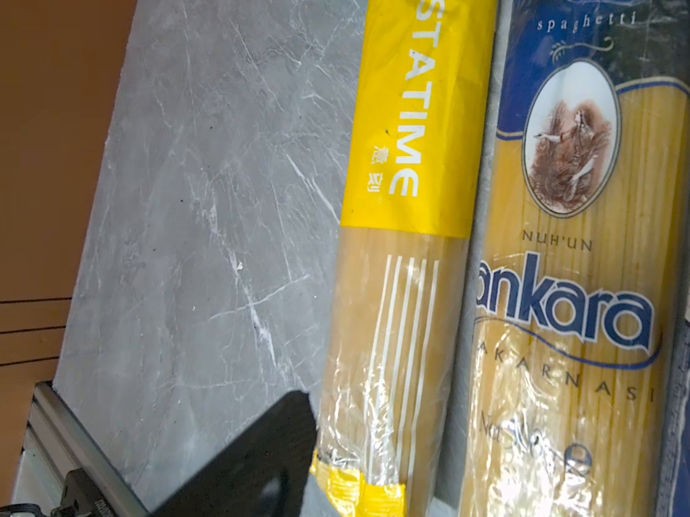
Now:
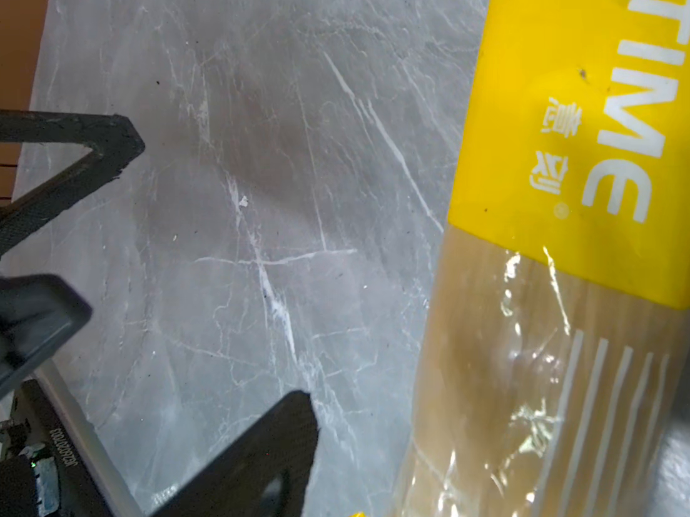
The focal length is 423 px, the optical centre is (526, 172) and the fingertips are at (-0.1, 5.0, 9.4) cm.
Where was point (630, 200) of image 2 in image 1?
[410, 187]
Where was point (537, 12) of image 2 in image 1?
[369, 106]
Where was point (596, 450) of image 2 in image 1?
[401, 314]
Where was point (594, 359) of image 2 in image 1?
[395, 267]
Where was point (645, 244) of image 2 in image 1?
[418, 205]
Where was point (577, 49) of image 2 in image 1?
[384, 120]
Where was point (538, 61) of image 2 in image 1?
[369, 129]
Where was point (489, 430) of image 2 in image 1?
[356, 324]
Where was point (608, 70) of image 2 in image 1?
[396, 127]
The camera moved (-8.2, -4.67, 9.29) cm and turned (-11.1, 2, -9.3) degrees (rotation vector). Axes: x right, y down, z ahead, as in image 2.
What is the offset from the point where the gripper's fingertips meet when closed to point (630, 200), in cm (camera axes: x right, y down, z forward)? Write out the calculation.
Same point in image 1: (410, 187)
Lens distortion: small
Without the rotation = (410, 187) rotated by (11.1, -2, 9.3) degrees = (398, 84)
Parallax in x = 398 − 630 = -232 px
Pixels from centre = 398 − 526 = -128 px
Depth = (focal length × move right − pixels from centre × move ahead) / parallax = (423 × (-8.2) − (-128) × 9.29) / (-232) = (-3468.6 − (-1189.12)) / (-232) = -2279.48 / (-232) = 9.8 cm
Right of the camera = (x − centre x) × depth / focal length = (630 − 526) × 9.8 / 423 = 2.4 cm
Down from the camera = (y − centre y) × depth / focal length = (200 − 172) × 9.8 / 423 = 0.6 cm
From the fingertips = (right, down, depth) − fingertips = (2.4, 0.6, 9.8) − (-0.1, 5.0, 9.4) = (2.5, -4.4, 0.4) cm
Would closing now pinch that exact spot? no
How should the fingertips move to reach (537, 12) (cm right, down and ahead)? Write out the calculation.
Same point in image 1: (369, 106)
Lens distortion: small
Without the rotation = (369, 106) rotated by (11.1, -2, 9.3) degrees = (363, -11)
Parallax in x = 363 − 537 = -174 px
Pixels from centre = 363 − 526 = -163 px
Depth = (focal length × move right − pixels from centre × move ahead) / parallax = (423 × (-8.2) − (-163) × 9.29) / (-174) = (-3468.6 − (-1514.27)) / (-174) = -1954.33 / (-174) = 11.2 cm
Right of the camera ≈ 0.3 cm
Down from the camera ≈ -4.0 cm
From the fingertips = (right, down, depth) − fingertips = (0.3, -4.0, 11.2) − (-0.1, 5.0, 9.4) = (0.4, -9.0, 1.8) cm
Would closing now pinch that exact spot? no
